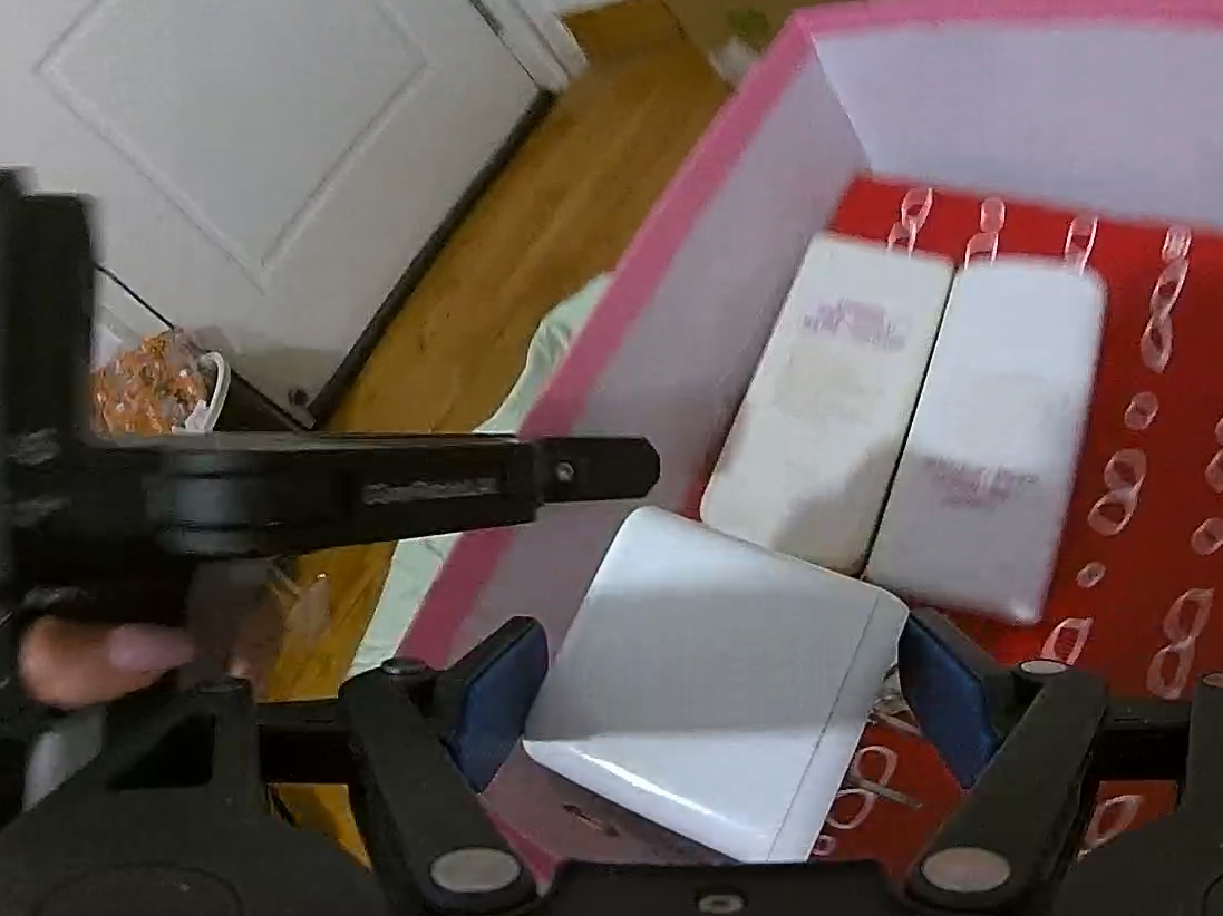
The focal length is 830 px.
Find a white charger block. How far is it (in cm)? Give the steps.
Location: (715, 680)
Endpoints: (654, 820), (771, 553)
Size in pixels = sqrt((771 - 654)^2 + (820 - 553)^2) = 292 px
Actual size: about 4.7 cm
Distance from the camera = focal length * actual size / size in pixels = 830 * 4.7 / 292 = 13.4 cm
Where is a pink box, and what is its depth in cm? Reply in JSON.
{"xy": [1185, 106], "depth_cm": 23.1}
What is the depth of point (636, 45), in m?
1.410
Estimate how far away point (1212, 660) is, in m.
0.200
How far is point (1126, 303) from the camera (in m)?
0.263
